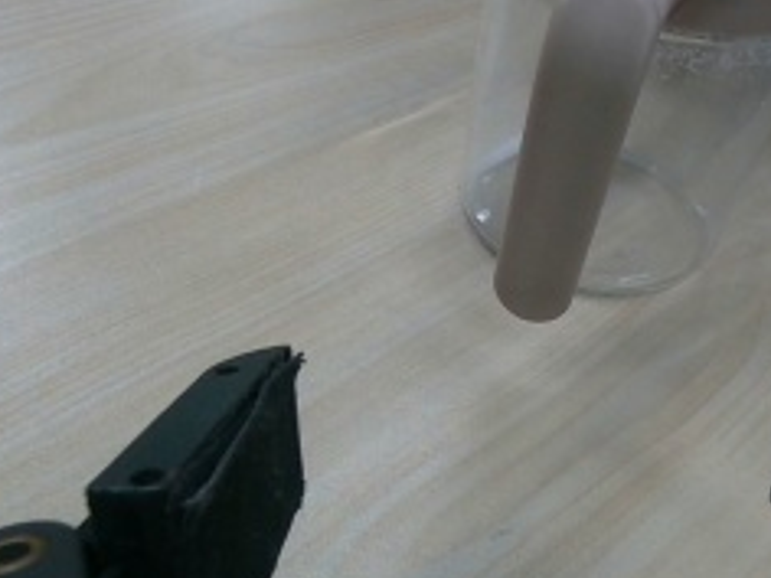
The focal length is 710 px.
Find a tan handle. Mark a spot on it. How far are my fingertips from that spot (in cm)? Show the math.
Where the fingertips would meet: at (547, 383), depth: about 11.4 cm
Tan handle: at (615, 8), depth: about 11.6 cm
Ahead = object depth - fingertip depth = 11.6 - 11.4 = 0.2 cm
Right of the fingertips: about 1.2 cm
Down from the fingertips: about -6.2 cm
Distance = sqrt(ahead^2 + right^2 + down^2) = sqrt(0.2^2 + 1.2^2 + (-6.2)^2) = 6.3 cm
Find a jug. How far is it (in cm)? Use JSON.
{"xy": [648, 37], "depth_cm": 11.8}
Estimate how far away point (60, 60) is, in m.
0.242
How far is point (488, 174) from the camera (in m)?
0.191
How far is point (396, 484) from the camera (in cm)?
15.3
